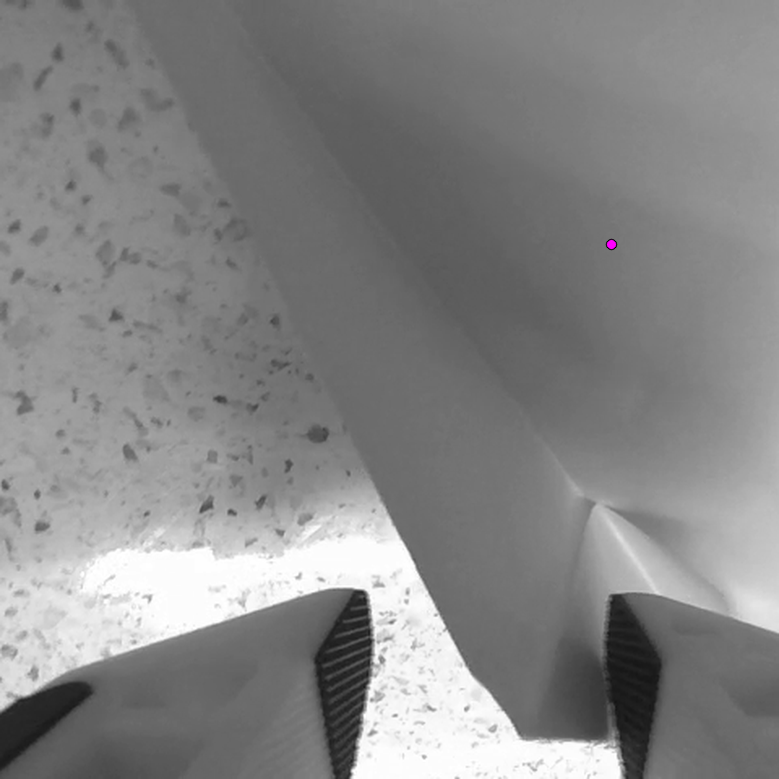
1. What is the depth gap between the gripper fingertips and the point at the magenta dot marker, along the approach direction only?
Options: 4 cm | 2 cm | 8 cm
4 cm
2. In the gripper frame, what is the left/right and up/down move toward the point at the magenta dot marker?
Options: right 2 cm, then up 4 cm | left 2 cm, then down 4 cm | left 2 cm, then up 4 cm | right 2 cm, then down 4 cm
right 2 cm, then up 4 cm
